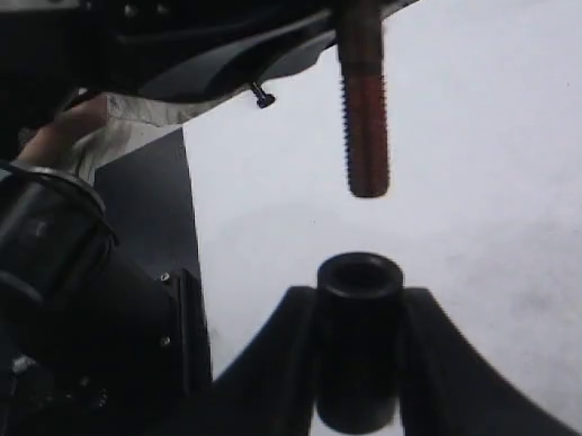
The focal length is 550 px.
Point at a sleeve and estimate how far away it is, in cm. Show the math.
Location: (359, 353)
Edge pixels: (354, 435), (361, 253)
Span in pixels = sqrt((361 - 354)**2 + (435 - 253)**2) = 182 px
True span ~ 3.7 cm
Depth = focal length * true span / span in pixels = 550 * 3.7 / 182 = 11.2 cm
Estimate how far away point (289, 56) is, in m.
0.150
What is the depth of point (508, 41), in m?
0.582
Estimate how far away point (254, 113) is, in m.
0.667
